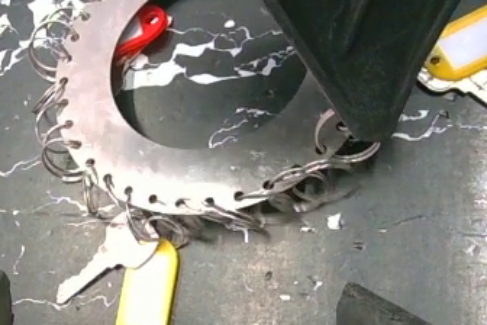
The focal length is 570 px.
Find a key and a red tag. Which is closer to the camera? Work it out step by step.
Key: pixel (479, 86), depth ≈ 20.7 cm
Red tag: pixel (152, 21), depth ≈ 25.4 cm
Depths: 20.7 < 25.4
Closer to the camera: key
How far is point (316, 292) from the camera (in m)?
0.211
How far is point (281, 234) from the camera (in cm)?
22.0
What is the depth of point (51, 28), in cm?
27.8
